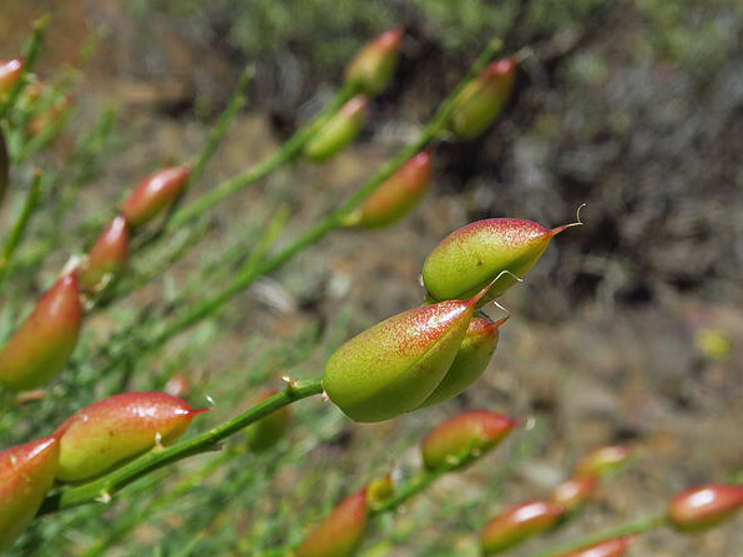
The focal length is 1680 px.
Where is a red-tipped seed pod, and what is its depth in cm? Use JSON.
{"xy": [119, 431], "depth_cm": 23.1}
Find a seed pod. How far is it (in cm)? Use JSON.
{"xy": [397, 361], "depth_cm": 21.1}
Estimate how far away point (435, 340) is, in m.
0.210
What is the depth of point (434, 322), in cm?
21.1
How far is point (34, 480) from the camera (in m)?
0.229
